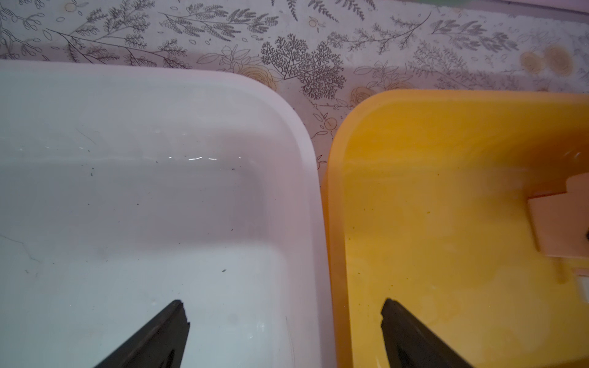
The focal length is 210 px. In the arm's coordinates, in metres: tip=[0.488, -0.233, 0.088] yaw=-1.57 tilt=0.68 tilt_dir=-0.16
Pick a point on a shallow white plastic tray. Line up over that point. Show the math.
Shallow white plastic tray: at (160, 202)
Going straight down, the gripper lands at: (275, 277)
Error right in the picture ≈ -0.090 m
Error up in the picture ≈ 0.054 m
Picture right, in the arm's axes = (cos(yaw), sin(yaw)) = (cos(-1.57), sin(-1.57)) = (0.001, -1.000)
Picture up, in the arm's axes = (-sin(yaw), cos(yaw)) = (1.000, 0.001)
Move = error right × picture right + error up × picture up = -0.090 × (0.001, -1.000) + 0.054 × (1.000, 0.001) = (0.054, 0.090) m
Goal = tip + move = (0.488, -0.233) + (0.054, 0.090) = (0.542, -0.143) m
Distance to move = √(0.054² + 0.090²) = 0.105 m
Already lined up (within 0.02 m)? 0.105 ≥ 0.02, so no
